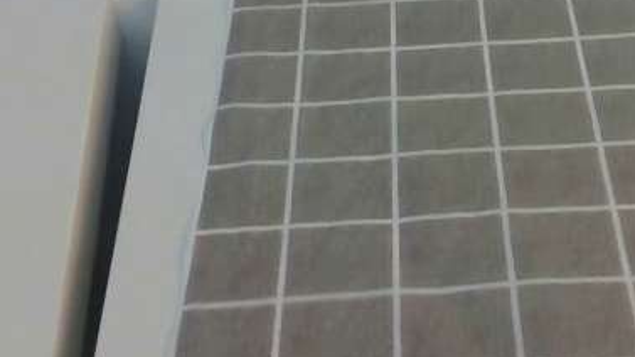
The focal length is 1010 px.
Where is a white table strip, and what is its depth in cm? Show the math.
Position in the image: (154, 275)
Endpoints: (114, 247), (189, 260)
Size in pixels = √((189 - 114)² + (260 - 247)²) = 76 px
Actual size ≈ 3.7 cm
Depth = focal length · actual size / size in pixels = 1010 · 3.7 / 76 = 49.2 cm
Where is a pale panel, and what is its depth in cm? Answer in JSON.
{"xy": [2, 258], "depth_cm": 48.5}
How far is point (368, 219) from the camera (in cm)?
49.4
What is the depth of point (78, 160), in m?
0.530
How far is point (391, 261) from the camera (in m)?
0.474
